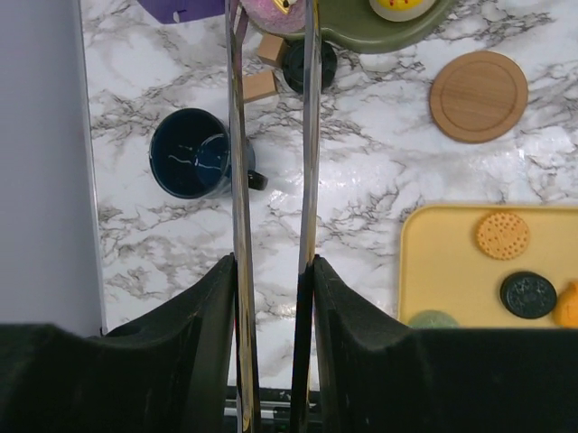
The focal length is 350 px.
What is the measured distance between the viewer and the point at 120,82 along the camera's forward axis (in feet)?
1.521

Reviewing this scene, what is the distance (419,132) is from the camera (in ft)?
1.219

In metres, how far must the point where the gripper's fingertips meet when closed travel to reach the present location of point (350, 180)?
0.261

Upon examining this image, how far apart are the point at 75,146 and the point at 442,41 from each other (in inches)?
19.38

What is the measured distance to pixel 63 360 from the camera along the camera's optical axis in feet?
0.129

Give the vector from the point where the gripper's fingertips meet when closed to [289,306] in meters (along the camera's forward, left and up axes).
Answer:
(0.267, -0.004, -0.082)

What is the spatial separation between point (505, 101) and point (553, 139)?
5.9 cm

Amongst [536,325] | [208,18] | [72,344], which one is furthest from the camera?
[208,18]

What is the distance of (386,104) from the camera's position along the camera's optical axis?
379 mm

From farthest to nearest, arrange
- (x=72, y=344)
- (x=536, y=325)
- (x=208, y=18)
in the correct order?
(x=208, y=18) > (x=536, y=325) > (x=72, y=344)

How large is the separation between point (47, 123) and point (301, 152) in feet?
1.125

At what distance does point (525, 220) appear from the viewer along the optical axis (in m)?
0.346

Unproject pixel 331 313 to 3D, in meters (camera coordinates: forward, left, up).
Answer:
(0.087, -0.010, -0.023)

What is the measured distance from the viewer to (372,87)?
1.254ft

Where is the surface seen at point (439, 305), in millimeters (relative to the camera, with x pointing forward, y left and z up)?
(370, -156, -89)

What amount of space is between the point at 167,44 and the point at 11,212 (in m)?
0.276

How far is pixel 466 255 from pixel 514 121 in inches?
5.52

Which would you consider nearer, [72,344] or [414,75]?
[72,344]

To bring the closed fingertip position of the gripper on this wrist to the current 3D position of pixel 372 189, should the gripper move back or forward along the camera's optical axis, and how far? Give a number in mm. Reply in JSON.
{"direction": "forward", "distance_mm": 237}

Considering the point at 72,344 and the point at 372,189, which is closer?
the point at 72,344

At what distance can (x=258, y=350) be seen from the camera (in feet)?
1.403

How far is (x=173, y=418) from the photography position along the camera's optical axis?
0.070 metres

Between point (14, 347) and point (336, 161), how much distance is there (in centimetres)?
37.8

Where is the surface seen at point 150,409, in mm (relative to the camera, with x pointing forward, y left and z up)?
(60, 24, -32)

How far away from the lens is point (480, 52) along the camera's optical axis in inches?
13.68

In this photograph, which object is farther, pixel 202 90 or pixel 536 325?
pixel 202 90

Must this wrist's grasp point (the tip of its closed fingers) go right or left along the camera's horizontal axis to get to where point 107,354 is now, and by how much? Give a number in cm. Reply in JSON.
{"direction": "left", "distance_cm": 1.6}
